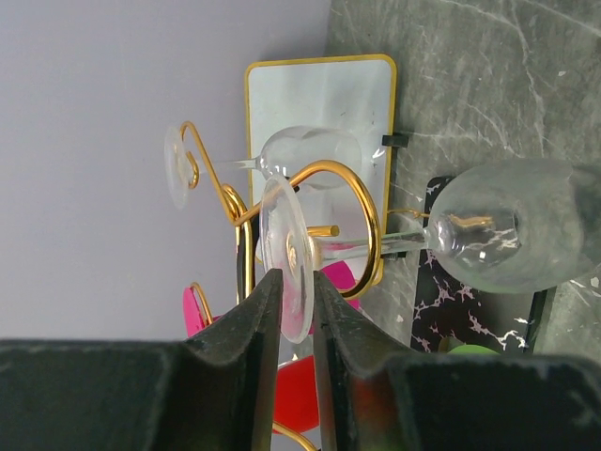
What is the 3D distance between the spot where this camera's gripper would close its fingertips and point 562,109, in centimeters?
29.6

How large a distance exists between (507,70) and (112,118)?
0.456m

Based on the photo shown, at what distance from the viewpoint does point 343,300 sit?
103mm

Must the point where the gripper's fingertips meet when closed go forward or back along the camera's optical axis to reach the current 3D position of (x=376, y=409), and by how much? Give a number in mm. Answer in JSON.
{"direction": "back", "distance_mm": 112}

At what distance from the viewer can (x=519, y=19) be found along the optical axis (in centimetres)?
32.4

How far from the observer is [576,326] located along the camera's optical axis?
326mm

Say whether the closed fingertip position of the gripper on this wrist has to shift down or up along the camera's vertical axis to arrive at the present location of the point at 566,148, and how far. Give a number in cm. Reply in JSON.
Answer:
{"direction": "up", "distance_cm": 8.6}

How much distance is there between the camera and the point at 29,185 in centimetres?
45.8

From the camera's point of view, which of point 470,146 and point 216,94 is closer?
point 470,146

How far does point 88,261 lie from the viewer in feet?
1.771

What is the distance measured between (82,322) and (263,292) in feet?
1.927

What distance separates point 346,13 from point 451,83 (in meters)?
0.216

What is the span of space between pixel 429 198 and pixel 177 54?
1.205 feet

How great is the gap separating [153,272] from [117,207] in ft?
0.431

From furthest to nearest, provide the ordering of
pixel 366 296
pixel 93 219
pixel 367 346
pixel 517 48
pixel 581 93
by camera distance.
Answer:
pixel 366 296 > pixel 93 219 > pixel 517 48 > pixel 581 93 > pixel 367 346

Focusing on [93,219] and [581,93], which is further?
[93,219]

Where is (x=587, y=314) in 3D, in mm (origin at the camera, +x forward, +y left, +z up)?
(316, -251, -75)

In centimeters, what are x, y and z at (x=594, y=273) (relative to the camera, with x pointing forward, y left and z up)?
(30.6, -24.9, -3.9)

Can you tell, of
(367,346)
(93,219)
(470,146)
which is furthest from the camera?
(93,219)

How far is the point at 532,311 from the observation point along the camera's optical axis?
1.121 feet

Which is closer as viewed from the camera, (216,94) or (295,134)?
(295,134)

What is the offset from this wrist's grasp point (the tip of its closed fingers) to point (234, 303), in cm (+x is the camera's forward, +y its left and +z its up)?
(57.5, 13.0, -13.1)

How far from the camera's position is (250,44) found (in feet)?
1.693

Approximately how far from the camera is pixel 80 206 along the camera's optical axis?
499 mm

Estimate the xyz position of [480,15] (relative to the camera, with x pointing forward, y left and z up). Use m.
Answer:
(0.354, -0.176, 0.207)

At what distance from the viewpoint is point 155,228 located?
22.47 inches

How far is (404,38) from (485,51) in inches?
4.52
